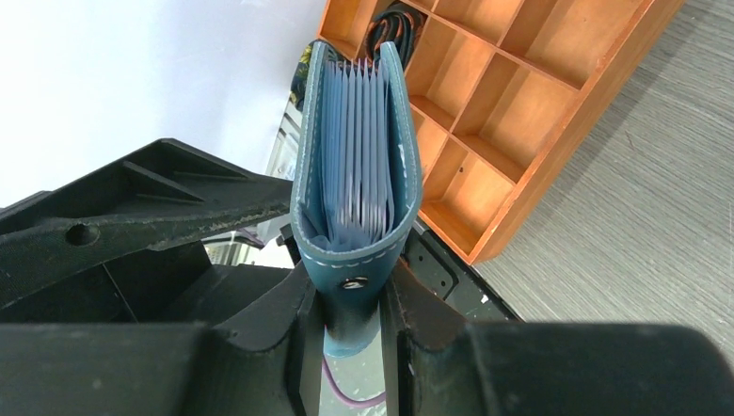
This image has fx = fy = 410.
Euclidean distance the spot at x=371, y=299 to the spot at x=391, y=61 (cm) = 6.5
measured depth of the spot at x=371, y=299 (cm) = 10.9
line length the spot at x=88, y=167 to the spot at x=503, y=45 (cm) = 55.6
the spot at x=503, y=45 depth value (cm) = 34.2
